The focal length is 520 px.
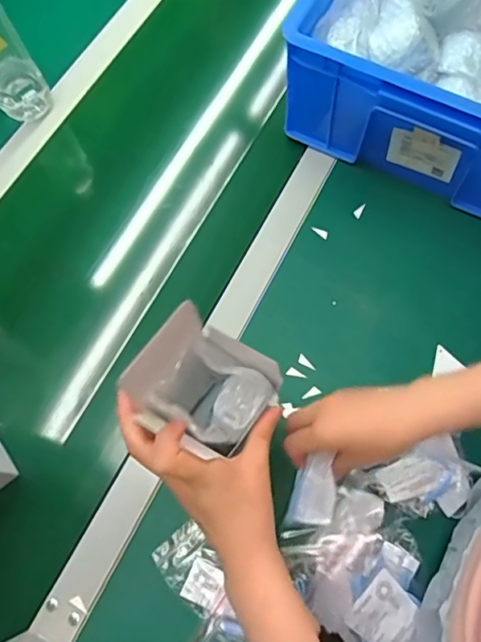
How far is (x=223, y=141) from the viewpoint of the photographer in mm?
653

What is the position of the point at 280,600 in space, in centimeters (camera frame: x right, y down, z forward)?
(2.8, 18.0, 35.3)

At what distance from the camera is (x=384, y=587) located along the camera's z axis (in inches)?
18.66

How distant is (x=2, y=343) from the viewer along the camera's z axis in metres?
0.87

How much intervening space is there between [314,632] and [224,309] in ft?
1.09

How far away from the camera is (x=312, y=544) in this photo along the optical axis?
475mm

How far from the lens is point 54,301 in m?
1.19

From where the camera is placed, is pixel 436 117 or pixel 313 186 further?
pixel 313 186

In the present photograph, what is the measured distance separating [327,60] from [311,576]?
494 mm

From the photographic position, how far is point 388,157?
1.967 ft

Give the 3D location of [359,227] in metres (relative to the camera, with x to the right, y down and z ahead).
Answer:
(0.148, -0.118, 0.620)

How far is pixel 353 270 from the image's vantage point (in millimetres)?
602

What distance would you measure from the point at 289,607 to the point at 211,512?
78 millimetres

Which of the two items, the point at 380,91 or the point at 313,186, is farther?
the point at 313,186

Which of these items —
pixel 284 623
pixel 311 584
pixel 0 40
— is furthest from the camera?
pixel 0 40

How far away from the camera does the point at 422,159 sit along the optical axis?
576 millimetres

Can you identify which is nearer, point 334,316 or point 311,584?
point 311,584

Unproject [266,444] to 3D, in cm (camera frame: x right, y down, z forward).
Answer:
(2.1, 8.7, 38.7)

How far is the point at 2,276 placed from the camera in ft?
3.64

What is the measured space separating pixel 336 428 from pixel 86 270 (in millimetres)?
941

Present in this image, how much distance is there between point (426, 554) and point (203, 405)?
0.25 m

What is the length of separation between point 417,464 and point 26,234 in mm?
955

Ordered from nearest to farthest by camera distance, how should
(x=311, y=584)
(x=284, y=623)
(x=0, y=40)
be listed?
(x=284, y=623) < (x=311, y=584) < (x=0, y=40)
